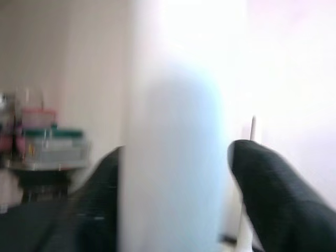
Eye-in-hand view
Is the camera closer to the spot at (282, 14) than to the spot at (112, 173)? Yes or no? Answer: no
Using depth, how far is the spot at (282, 14) from the spot at (270, 35)? Use a full sentence. Answer: The actual distance between the spot at (282, 14) and the spot at (270, 35) is close to 8.3 cm.
The spot at (272, 83) vs the spot at (288, 170): how much deeper into the scene is the first? Use a full sentence. Answer: Along the depth axis, the spot at (272, 83) lies beyond the spot at (288, 170) by 66.7 cm.
Is the gap between the camera and the spot at (115, 199) smaller than 3 cm? Yes or no? Answer: no
Would you say the spot at (270, 35) sits under 40 cm away from the camera? Yes or no? Answer: no
